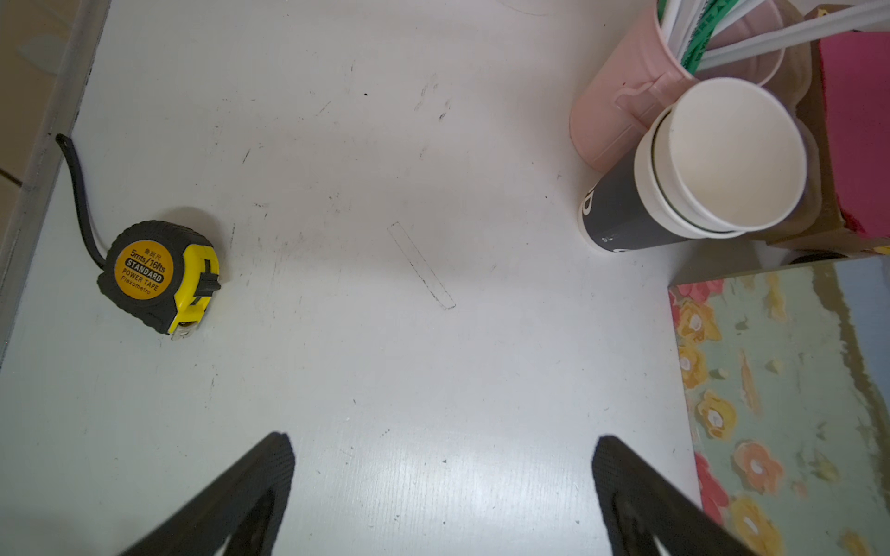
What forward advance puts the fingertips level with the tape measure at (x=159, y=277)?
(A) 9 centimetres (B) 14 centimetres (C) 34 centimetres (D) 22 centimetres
B
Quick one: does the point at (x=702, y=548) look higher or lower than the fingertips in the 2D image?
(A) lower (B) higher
A
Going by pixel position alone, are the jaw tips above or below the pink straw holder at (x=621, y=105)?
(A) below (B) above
A
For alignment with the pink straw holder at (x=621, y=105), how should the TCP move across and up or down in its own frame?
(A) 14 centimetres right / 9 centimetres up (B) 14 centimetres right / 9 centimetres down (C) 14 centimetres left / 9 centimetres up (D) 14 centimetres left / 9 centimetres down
A
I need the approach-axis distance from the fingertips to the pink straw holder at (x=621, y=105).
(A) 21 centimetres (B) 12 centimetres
A
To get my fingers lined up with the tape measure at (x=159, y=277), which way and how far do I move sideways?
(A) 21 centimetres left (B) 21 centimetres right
A
